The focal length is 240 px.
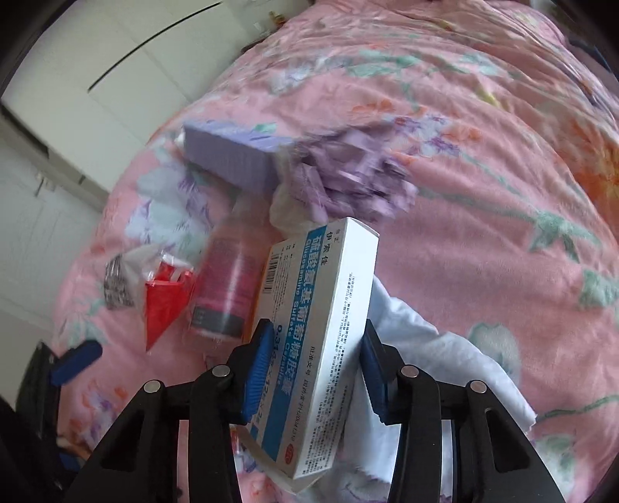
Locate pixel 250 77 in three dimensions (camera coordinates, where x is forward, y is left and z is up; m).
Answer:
(0.348, 0.123, 0.371)

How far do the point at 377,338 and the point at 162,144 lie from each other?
319mm

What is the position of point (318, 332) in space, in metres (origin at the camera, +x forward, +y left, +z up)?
(0.095, -0.002, -0.027)

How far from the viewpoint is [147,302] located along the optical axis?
0.12 meters

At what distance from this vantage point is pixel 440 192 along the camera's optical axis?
12.9 cm

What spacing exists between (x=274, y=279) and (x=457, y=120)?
19.8 centimetres

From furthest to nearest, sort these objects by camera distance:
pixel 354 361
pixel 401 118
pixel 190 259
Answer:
pixel 190 259
pixel 401 118
pixel 354 361

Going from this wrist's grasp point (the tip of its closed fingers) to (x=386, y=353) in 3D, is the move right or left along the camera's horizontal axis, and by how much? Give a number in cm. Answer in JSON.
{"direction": "right", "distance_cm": 2.8}

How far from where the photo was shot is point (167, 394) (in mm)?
66

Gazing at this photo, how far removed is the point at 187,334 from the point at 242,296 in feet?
0.14

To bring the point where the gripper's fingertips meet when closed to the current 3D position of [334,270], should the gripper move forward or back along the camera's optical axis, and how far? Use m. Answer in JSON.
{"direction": "back", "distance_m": 0.030}

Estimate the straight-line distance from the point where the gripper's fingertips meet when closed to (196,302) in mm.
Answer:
75

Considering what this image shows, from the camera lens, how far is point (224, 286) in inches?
5.41

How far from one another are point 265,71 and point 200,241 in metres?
0.35

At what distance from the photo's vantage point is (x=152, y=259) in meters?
0.12

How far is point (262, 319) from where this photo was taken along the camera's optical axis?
118mm

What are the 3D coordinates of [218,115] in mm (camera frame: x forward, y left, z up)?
(242, 120, 192)

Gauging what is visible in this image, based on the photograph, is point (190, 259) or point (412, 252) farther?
point (190, 259)

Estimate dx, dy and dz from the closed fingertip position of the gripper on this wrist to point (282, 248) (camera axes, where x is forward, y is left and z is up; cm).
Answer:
(0.5, 1.8, 4.6)

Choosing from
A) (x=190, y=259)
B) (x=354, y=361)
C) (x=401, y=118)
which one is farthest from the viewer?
(x=190, y=259)

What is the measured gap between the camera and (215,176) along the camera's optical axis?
0.20 m

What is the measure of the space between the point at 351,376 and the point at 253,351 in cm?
4.3

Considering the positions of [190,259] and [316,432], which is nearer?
[316,432]

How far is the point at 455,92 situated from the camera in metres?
0.16

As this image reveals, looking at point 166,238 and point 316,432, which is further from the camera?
point 166,238

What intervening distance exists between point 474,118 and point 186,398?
10.61 inches

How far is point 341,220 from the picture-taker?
0.347 ft
